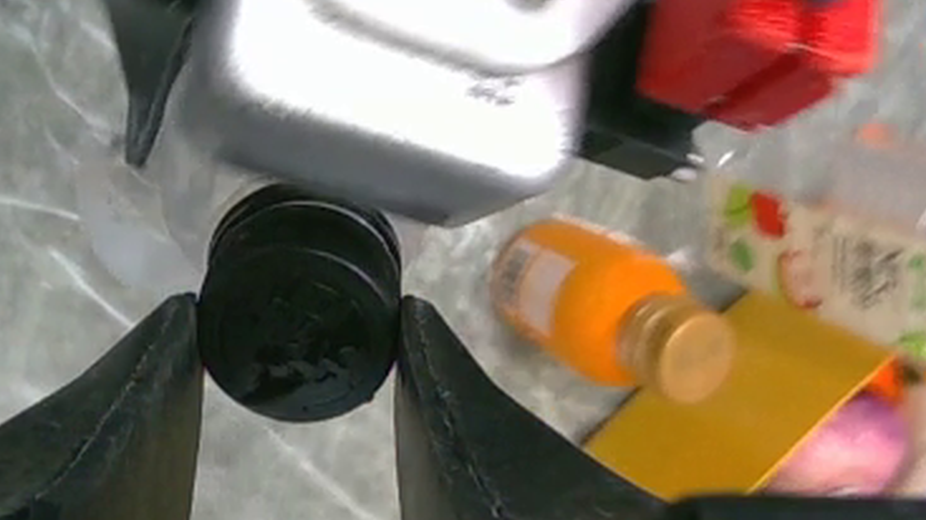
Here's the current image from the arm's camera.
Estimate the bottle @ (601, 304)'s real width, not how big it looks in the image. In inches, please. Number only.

2.4

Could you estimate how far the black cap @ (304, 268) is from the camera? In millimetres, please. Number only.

139

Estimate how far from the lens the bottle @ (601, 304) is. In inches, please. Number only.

16.6

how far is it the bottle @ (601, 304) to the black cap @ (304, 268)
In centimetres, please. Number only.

30.9

